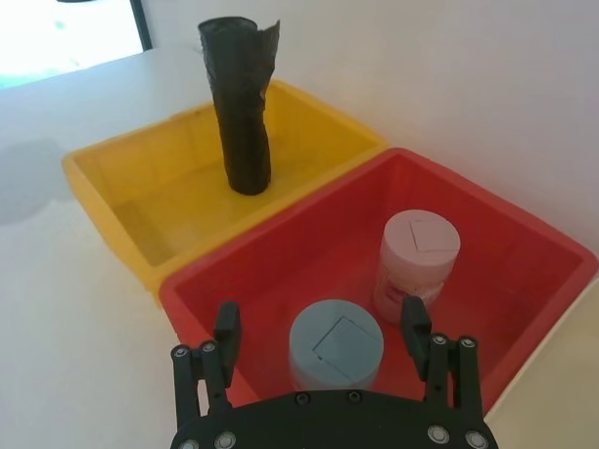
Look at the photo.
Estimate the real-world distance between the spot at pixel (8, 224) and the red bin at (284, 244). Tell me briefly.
Estimated: 28.4 centimeters.
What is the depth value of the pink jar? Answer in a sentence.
It's about 24.1 centimeters away.
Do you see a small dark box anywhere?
No.
